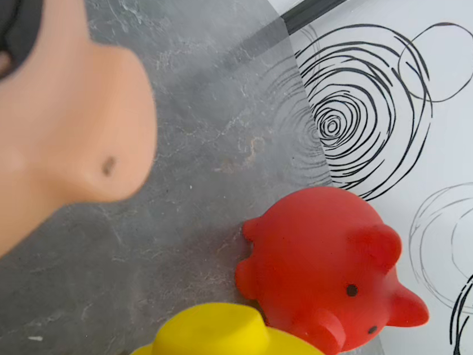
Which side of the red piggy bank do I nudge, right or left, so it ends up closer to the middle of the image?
Right.
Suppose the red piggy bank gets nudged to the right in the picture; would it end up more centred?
No.
